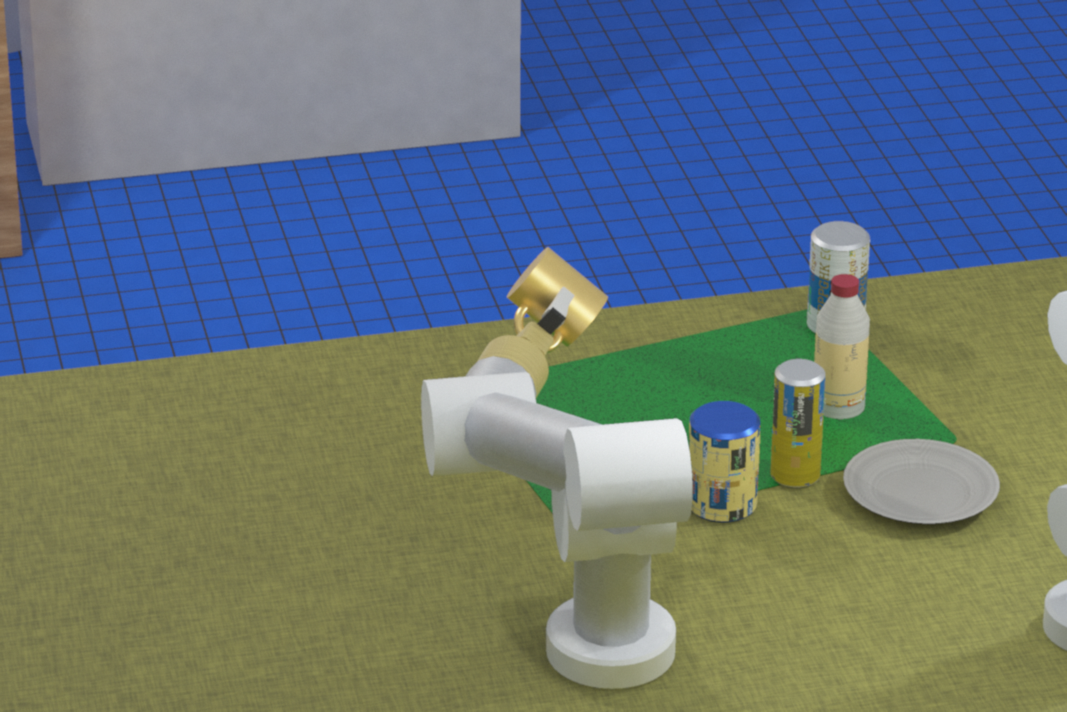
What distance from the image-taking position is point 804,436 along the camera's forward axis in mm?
3998

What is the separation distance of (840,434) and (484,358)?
459 mm

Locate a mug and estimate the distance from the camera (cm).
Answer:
(545,290), 401.2 cm

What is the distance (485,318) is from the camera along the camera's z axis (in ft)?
18.300

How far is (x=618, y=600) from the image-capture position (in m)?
3.697

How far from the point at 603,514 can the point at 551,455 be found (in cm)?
11.5

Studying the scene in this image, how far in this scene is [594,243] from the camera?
227.35 inches

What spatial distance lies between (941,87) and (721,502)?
7.871ft

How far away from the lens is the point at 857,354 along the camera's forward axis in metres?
4.120

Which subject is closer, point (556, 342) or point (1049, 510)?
point (1049, 510)

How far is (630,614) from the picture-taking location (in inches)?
146.11

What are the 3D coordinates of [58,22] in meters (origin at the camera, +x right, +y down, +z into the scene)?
(-0.726, -0.509, 5.784)

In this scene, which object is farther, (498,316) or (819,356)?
(498,316)

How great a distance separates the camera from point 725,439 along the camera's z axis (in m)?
3.920

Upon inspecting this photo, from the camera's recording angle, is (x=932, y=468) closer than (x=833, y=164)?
Yes

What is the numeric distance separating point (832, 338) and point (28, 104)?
2.248 meters

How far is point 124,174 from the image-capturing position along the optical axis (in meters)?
5.941

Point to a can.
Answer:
(798, 423)

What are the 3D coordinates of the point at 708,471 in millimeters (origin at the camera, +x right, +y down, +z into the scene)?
(183, 120, 3944)
